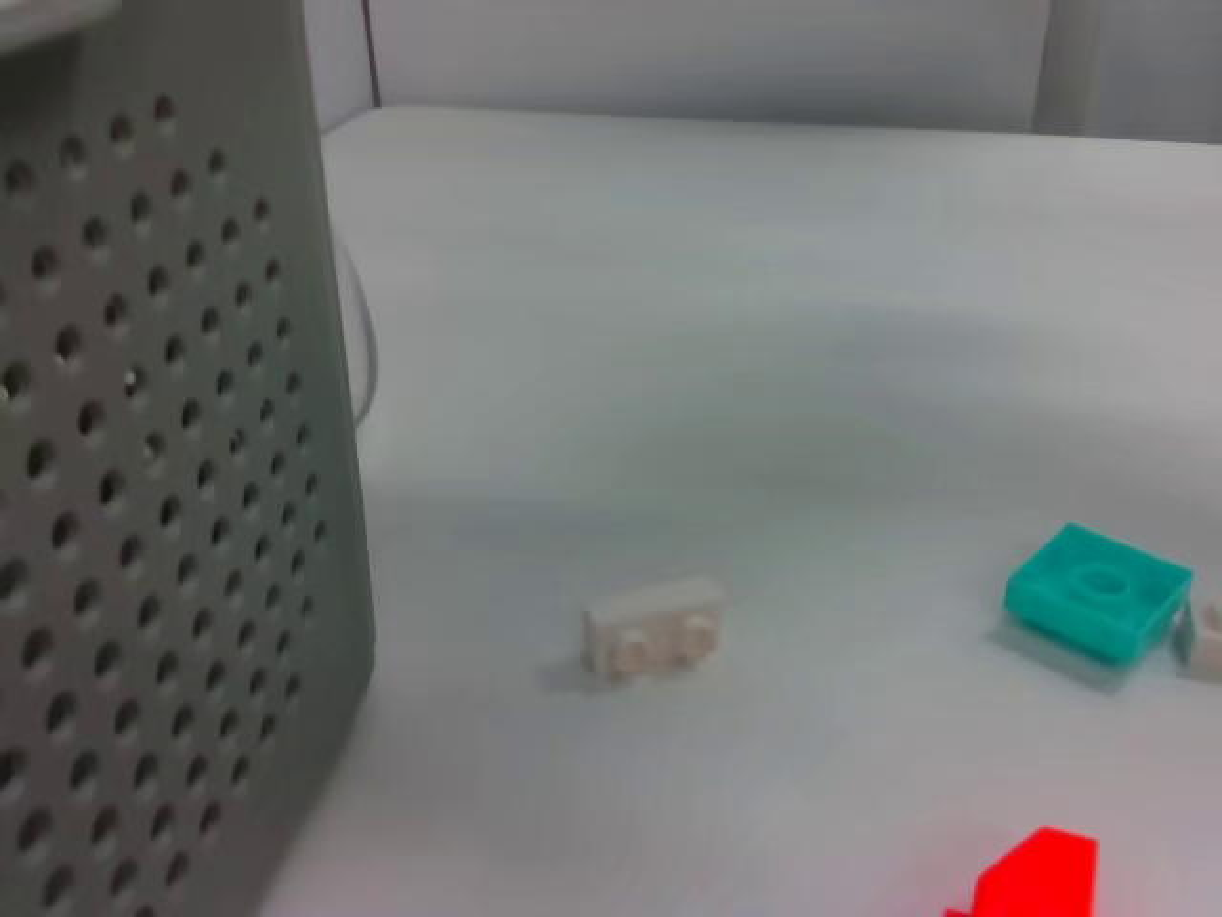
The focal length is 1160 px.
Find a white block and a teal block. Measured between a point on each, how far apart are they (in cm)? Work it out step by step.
White block: pixel (655, 629), depth ≈ 26.6 cm
Teal block: pixel (1096, 593), depth ≈ 27.3 cm
Difference across the image ≈ 10.3 cm
Depth difference = 27.3 - 26.6 = 0.7 cm
Total distance = √(difference across the image² + depth difference²) = √(10.3² + 0.7²) = 10.3 cm
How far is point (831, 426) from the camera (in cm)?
36.5
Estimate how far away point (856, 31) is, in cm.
66.0
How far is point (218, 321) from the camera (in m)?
0.173
